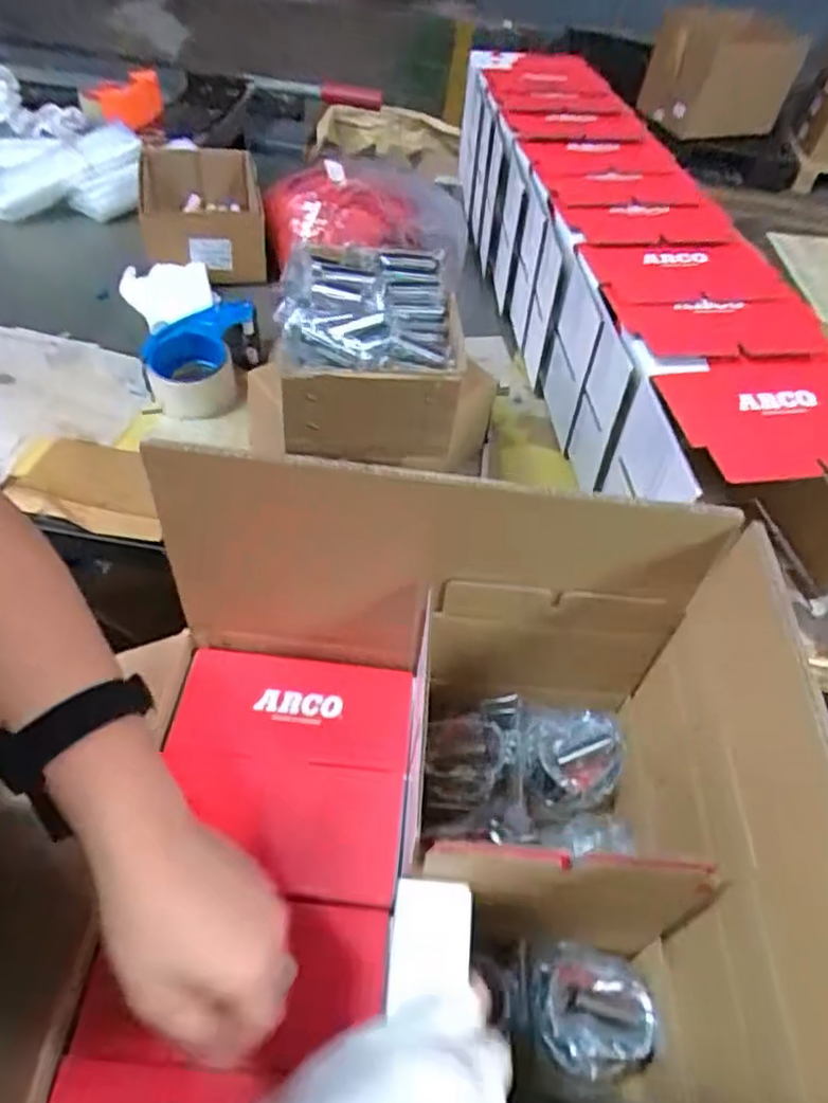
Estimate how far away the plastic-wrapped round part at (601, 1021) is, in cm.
46.4
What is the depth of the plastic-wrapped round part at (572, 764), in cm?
56.9
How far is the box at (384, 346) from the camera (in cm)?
60.8
